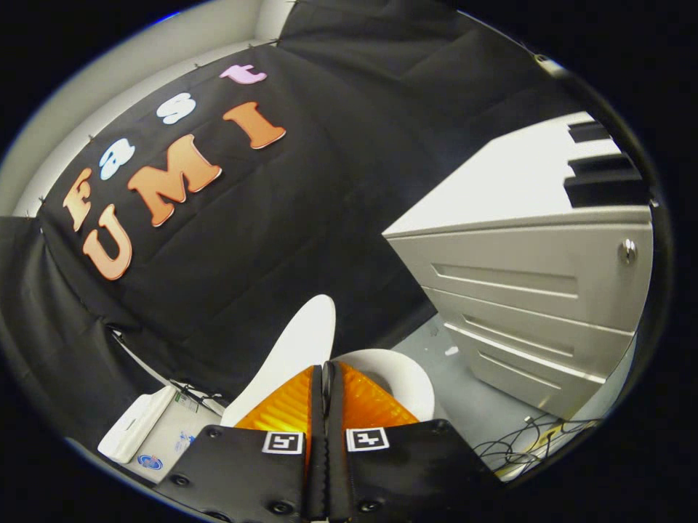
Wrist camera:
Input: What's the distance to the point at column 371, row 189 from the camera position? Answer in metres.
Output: 0.975 metres
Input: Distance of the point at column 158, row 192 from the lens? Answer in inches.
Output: 28.3 inches
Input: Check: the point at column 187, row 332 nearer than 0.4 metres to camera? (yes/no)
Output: no
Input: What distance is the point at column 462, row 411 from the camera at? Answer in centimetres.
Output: 56.5 centimetres
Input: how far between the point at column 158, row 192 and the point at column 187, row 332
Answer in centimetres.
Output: 74.6 centimetres
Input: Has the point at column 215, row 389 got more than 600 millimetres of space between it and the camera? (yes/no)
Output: yes
